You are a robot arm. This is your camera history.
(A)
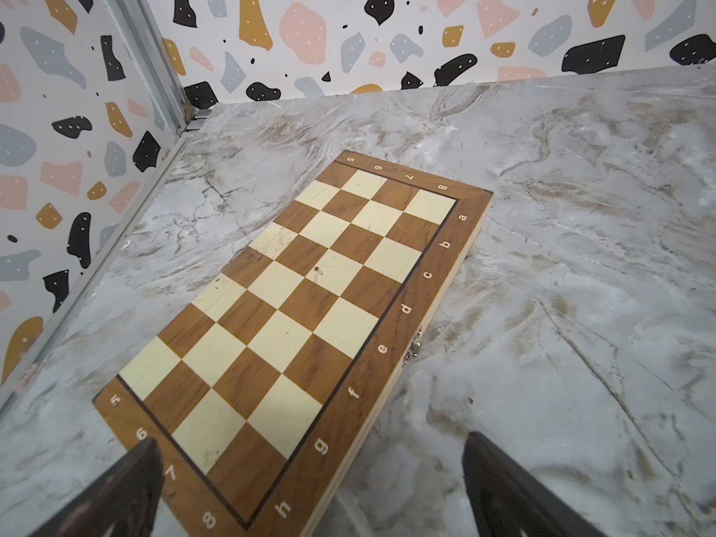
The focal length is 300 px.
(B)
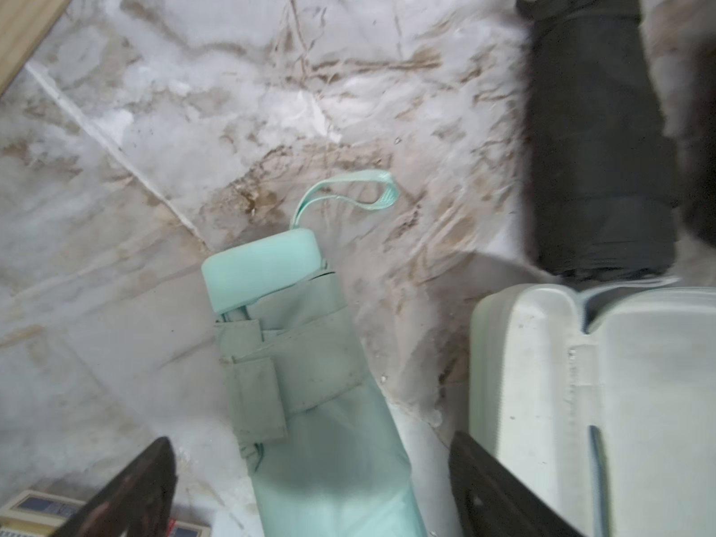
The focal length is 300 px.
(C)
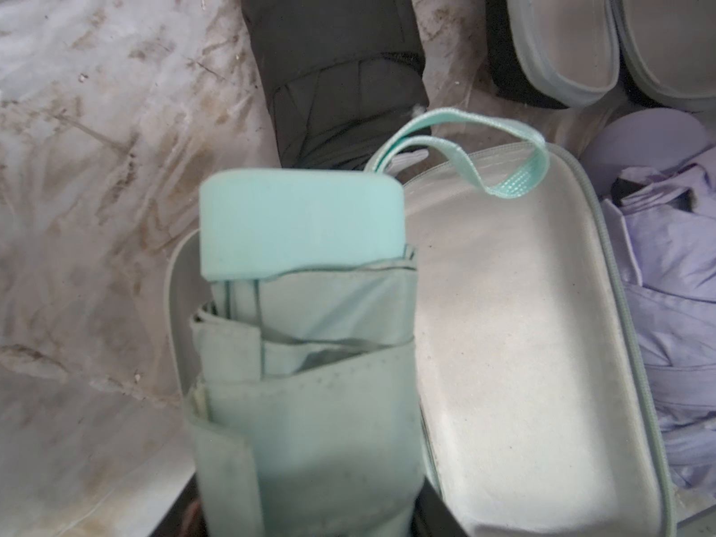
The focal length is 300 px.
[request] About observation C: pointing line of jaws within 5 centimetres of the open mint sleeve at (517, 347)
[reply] no
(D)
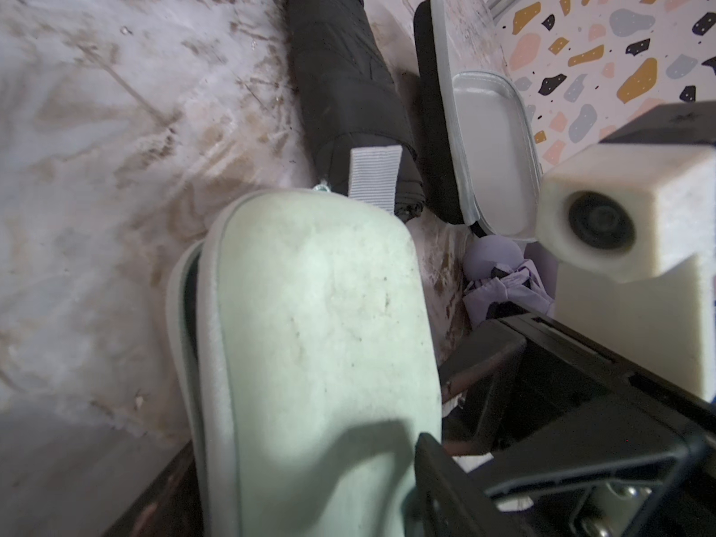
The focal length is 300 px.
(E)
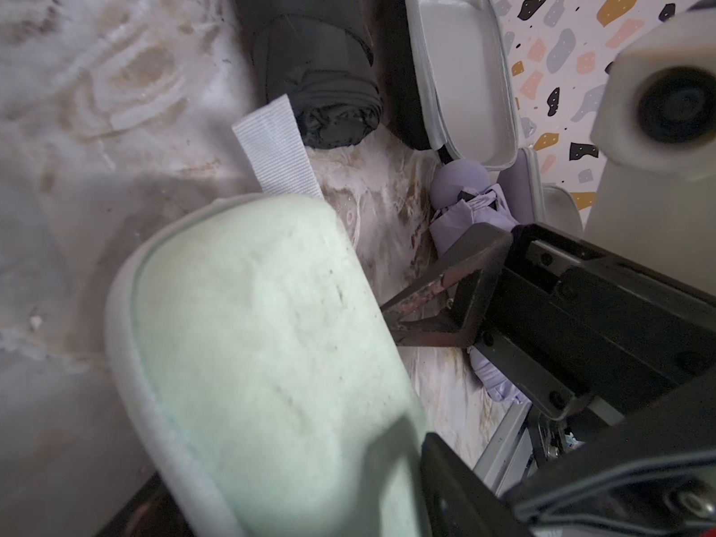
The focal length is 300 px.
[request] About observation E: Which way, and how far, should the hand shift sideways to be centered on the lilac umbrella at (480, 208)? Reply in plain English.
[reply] Relative to the jaws, the side-to-side position of the lilac umbrella at (480, 208) is 10.9 centimetres right.
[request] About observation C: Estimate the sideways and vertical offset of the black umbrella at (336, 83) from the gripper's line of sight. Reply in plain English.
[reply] Pointing the fingers straight at the black umbrella at (336, 83) calls for a shift of 0.8 centimetres right and 9.8 centimetres up.
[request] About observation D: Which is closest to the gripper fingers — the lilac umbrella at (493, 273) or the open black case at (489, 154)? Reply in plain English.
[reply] Between the lilac umbrella at (493, 273) and the open black case at (489, 154), my fingertips are closest to the lilac umbrella.
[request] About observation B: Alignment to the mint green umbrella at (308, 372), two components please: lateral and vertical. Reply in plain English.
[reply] Aiming the tool tip at the mint green umbrella at (308, 372) without moving forward requires 0.2 centimetres left and 0.4 centimetres up.
